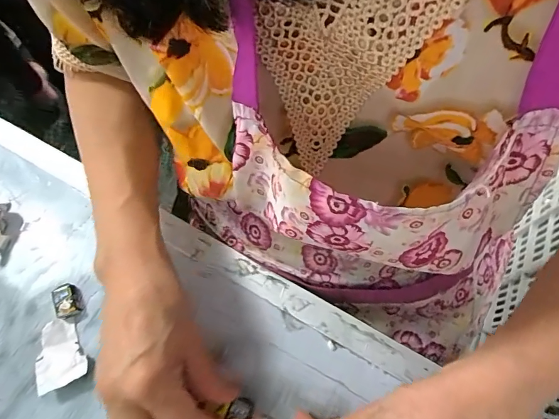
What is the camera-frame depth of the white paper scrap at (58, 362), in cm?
30.2
